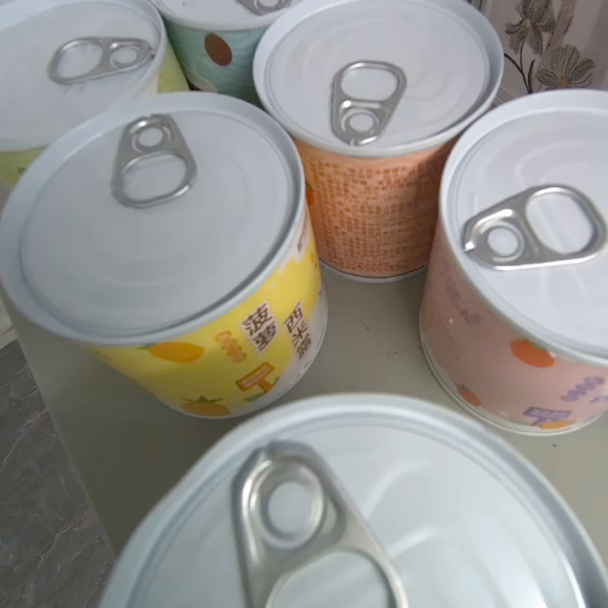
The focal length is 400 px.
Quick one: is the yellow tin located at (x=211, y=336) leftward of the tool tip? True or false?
True

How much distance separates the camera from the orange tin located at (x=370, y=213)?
4.9 inches

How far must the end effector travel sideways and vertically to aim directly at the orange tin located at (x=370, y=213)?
Right 0.2 inches, then up 2.3 inches

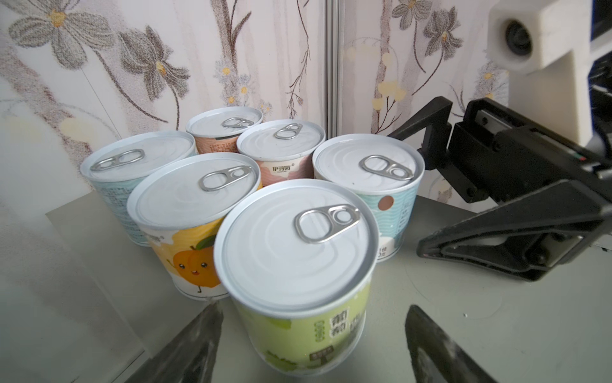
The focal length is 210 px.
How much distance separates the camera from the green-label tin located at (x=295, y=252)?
3.6 inches

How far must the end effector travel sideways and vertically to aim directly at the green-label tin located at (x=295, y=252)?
Left 0.3 inches, then up 1.0 inches

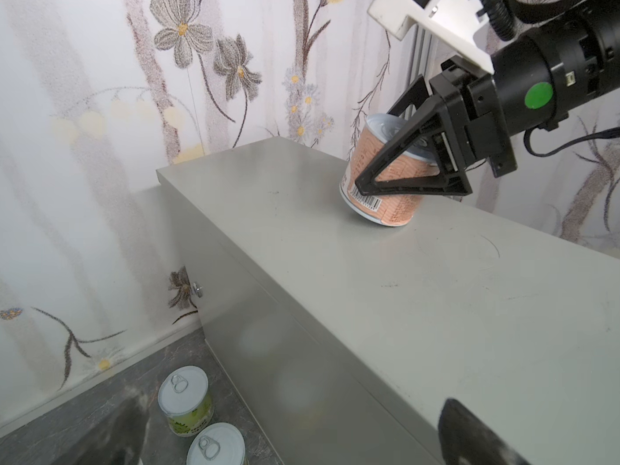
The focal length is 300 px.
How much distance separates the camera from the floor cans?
15.1 inches

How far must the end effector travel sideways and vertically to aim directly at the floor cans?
Left 3.6 inches, then down 12.7 inches

